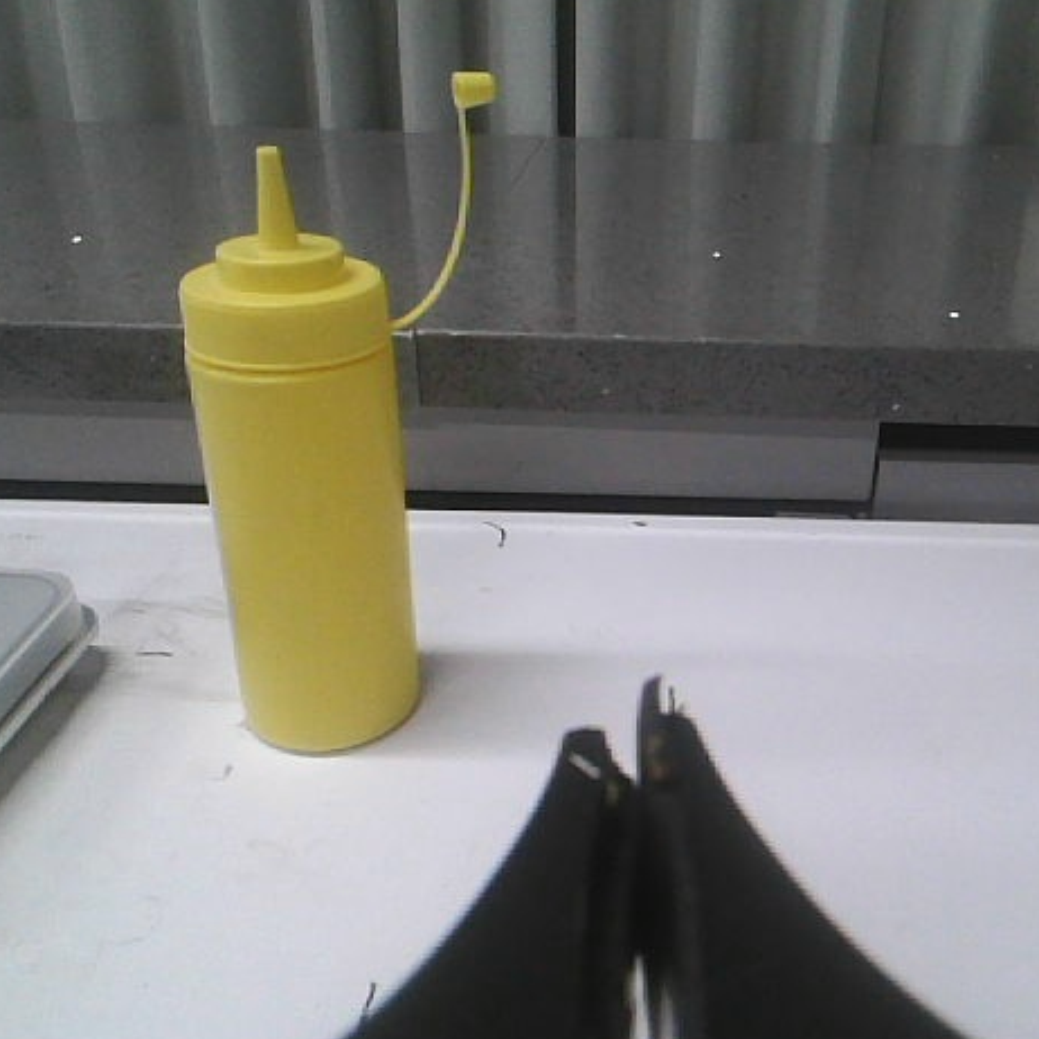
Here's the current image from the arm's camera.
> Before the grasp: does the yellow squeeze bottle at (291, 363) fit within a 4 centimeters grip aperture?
No
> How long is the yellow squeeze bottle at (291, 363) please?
19.8 centimeters
